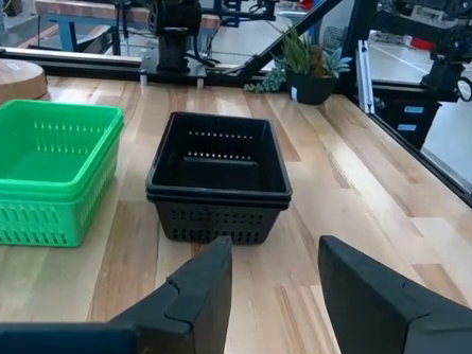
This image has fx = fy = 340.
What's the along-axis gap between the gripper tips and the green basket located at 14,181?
Approximately 13.2 cm.
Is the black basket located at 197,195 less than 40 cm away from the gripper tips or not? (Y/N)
Y
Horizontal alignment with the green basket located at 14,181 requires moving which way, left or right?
The answer is left.
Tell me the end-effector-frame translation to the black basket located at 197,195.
Move 5.2 cm left, 4.0 cm down and 16.2 cm forward.
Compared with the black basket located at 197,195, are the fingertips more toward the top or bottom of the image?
The fingertips are closer to the bottom edge than the black basket located at 197,195.
